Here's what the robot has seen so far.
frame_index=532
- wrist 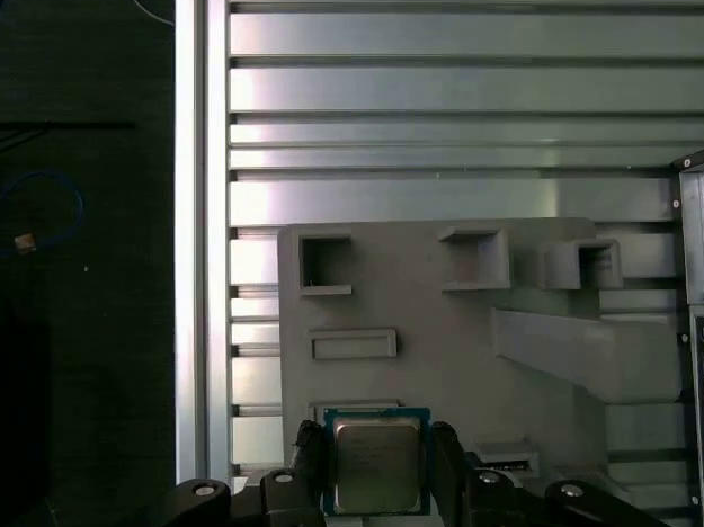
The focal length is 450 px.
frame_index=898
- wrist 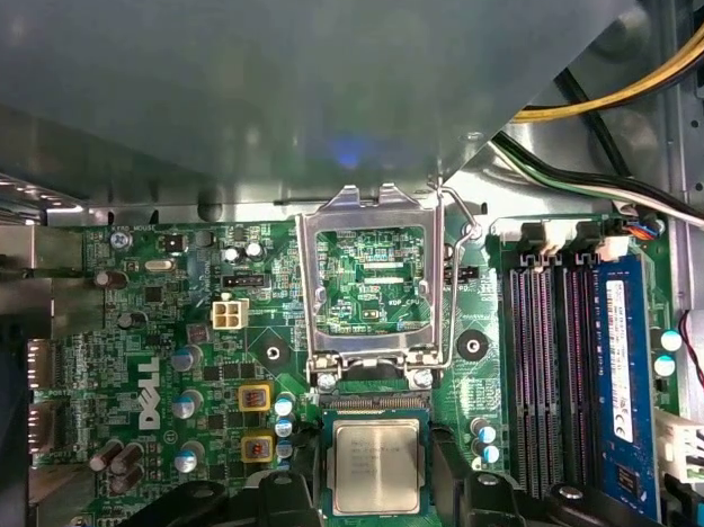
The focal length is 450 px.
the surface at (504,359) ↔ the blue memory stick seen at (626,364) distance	40 mm.
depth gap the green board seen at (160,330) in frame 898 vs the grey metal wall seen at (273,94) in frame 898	86 mm.
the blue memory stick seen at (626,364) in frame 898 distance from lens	146 mm.
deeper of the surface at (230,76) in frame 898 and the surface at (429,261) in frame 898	The surface at (429,261) in frame 898.
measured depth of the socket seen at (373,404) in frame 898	155 mm.
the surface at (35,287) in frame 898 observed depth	135 mm.
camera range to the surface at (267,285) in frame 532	304 mm.
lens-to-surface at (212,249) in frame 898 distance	167 mm.
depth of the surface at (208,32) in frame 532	311 mm.
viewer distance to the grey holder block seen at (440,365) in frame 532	296 mm.
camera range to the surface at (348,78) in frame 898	74 mm.
